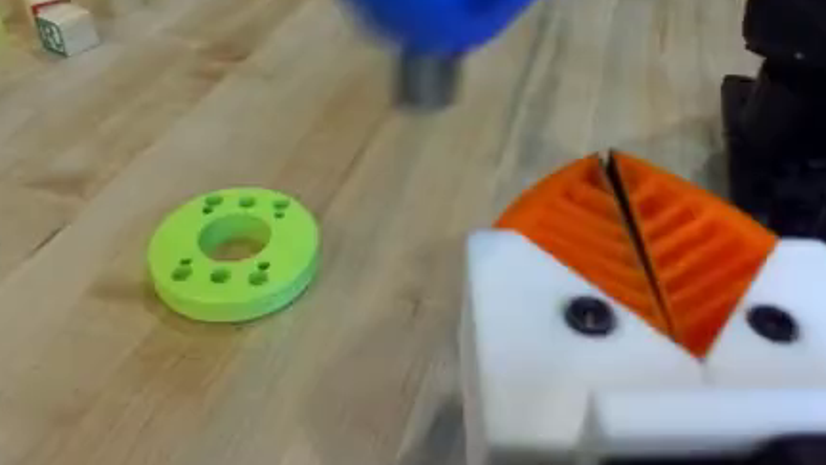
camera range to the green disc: 39 centimetres
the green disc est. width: 9 centimetres
